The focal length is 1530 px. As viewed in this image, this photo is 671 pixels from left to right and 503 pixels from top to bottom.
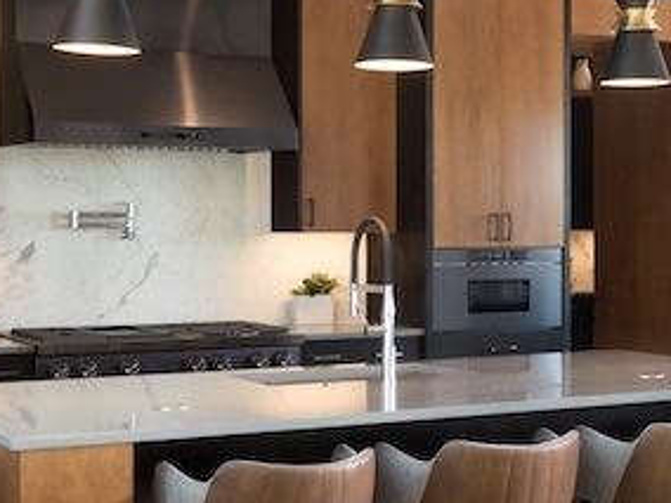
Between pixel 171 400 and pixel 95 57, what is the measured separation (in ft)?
8.20

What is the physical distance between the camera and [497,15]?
671 centimetres

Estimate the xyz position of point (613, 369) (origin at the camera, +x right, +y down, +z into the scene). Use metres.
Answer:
(0.87, 0.37, 4.77)

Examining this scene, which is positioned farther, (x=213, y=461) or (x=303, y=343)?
(x=303, y=343)

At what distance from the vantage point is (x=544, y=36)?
6.85m

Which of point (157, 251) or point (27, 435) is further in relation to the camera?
point (157, 251)

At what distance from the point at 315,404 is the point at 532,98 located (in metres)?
3.20

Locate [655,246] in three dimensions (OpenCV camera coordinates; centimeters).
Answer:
(160, -2, 754)

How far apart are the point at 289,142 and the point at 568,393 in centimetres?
251

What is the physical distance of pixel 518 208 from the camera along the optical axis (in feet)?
22.2

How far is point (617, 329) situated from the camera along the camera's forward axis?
784 centimetres

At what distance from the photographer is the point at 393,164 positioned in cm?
676

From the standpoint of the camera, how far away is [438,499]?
3.79 metres

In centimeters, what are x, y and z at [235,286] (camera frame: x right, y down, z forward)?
(-44, 15, 682)

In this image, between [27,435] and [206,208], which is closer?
[27,435]

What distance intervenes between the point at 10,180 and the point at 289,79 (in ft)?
4.01

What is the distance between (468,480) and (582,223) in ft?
14.5

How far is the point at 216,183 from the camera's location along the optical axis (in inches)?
267

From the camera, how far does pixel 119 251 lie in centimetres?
663

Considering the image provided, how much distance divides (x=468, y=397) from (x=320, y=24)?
2.83 m

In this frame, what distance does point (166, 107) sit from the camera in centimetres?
616
